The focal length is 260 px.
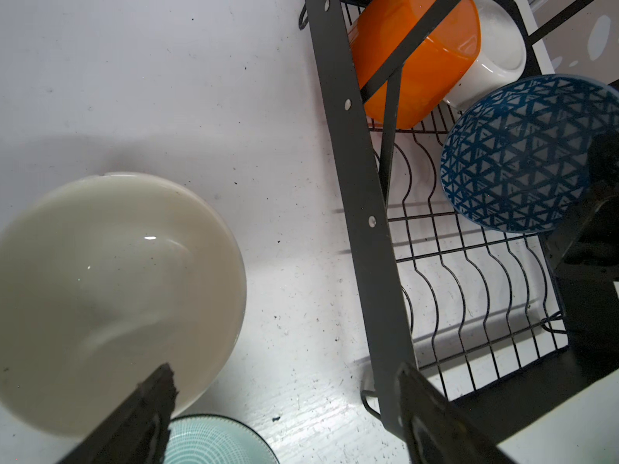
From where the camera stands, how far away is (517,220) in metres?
0.265

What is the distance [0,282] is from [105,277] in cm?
5.5

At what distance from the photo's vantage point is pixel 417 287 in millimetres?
283

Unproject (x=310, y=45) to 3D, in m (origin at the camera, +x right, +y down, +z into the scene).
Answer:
(0.000, -0.196, 0.290)

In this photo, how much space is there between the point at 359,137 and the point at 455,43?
105mm

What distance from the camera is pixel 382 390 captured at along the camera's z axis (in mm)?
214

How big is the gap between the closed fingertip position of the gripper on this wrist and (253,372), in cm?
12.8

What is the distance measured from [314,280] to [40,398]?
184 mm

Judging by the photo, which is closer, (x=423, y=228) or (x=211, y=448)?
(x=211, y=448)

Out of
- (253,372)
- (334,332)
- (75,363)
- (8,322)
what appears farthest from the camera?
(334,332)

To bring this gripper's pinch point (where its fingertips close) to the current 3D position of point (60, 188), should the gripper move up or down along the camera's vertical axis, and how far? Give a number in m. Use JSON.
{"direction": "up", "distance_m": 0.068}

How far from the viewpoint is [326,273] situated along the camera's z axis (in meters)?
0.246

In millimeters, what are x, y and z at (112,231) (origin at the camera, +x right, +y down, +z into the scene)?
(-117, -1, 143)

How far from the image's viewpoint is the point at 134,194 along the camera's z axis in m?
0.130

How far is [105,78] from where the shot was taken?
0.196 m

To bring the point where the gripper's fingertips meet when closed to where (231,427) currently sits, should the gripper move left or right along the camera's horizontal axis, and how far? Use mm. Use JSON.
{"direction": "left", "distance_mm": 35}

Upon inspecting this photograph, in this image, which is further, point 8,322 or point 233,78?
point 233,78

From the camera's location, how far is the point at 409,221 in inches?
11.58

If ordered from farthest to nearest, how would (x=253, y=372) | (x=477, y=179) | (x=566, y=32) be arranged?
(x=566, y=32), (x=477, y=179), (x=253, y=372)

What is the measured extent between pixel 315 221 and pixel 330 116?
0.091m

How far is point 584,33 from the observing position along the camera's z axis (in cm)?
53.4

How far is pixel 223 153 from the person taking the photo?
22.6cm

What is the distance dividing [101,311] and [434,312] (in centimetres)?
29.2

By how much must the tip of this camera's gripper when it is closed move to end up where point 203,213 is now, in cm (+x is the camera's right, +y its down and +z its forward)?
(-4.8, -5.9, 4.2)

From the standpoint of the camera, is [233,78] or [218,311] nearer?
[218,311]

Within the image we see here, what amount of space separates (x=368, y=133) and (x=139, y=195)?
0.532 feet

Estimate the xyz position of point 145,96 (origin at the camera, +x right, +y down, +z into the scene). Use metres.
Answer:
(-0.140, -0.108, 0.206)
